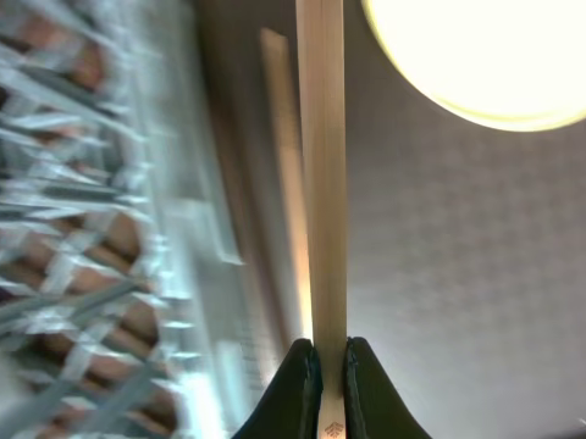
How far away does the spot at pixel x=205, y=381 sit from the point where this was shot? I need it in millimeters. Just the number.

158

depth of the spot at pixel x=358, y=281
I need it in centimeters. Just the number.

25

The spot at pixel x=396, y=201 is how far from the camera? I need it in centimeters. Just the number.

25

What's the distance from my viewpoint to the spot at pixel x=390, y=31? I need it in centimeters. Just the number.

24

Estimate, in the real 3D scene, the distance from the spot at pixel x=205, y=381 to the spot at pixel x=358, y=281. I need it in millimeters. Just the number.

123

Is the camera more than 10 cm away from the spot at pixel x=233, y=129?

yes

